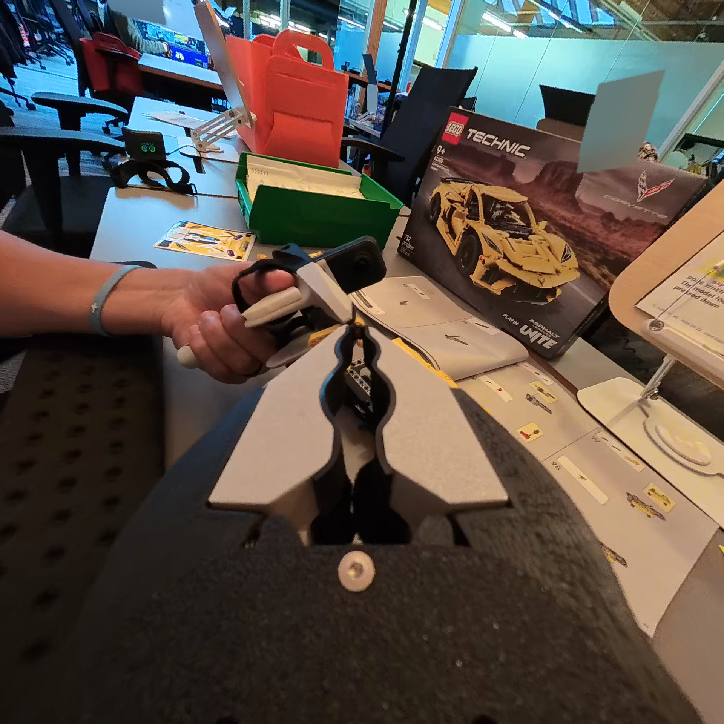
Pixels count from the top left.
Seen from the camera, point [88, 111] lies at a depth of 1.009 m.
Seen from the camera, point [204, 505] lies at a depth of 0.064 m.
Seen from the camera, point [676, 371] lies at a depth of 2.074 m.
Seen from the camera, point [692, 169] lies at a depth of 2.969 m.
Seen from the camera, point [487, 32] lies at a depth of 4.276 m.
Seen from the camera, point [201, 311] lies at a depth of 0.254 m.
